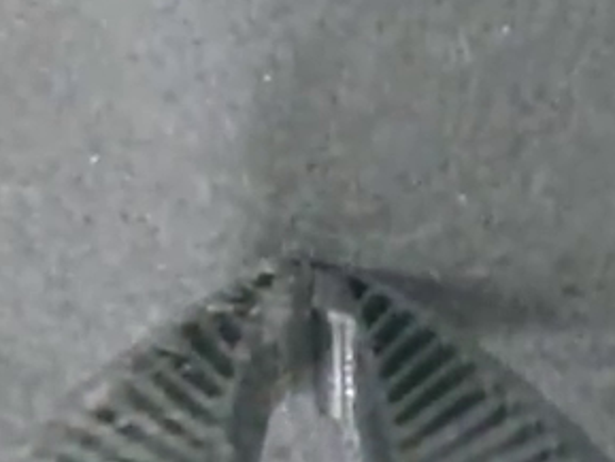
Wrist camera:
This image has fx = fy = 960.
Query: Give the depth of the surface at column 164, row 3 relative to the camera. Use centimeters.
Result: 10.7
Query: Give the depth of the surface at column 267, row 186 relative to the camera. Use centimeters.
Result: 11.4
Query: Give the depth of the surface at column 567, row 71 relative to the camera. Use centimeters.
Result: 10.5
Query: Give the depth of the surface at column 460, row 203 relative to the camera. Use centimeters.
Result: 11.2
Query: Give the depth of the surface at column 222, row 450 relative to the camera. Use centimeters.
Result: 9.4
